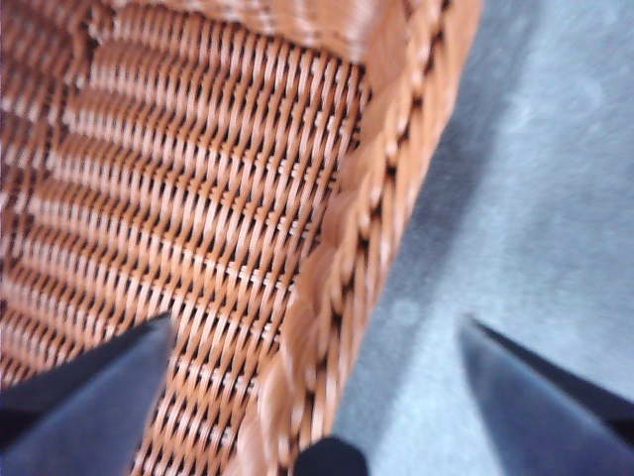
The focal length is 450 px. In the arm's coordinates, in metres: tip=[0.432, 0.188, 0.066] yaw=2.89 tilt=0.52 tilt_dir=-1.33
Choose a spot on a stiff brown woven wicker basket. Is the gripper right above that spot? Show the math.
Stiff brown woven wicker basket: at (216, 159)
Spot straight below the gripper: (324, 322)
Gap right in the picture ≈ -0.056 m
Gap up in the picture ≈ 0.061 m
Picture right, in the arm's axes = (cos(yaw), sin(yaw)) = (cos(2.89), sin(2.89)) = (-0.969, 0.249)
Picture up, in the arm's axes = (-sin(yaw), cos(yaw)) = (-0.249, -0.969)
Move = gap right × picture right + gap up × picture up = -0.056 × (-0.969, 0.249) + 0.061 × (-0.249, -0.969) = (0.039, -0.073) m
Target = tip + move = (0.432, 0.188) + (0.039, -0.073) = (0.471, 0.115) m
Distance to move = √(0.039² + (-0.073)²) = 0.083 m
Lined up (within 0.02 m)? 0.083 ≥ 0.02, so no
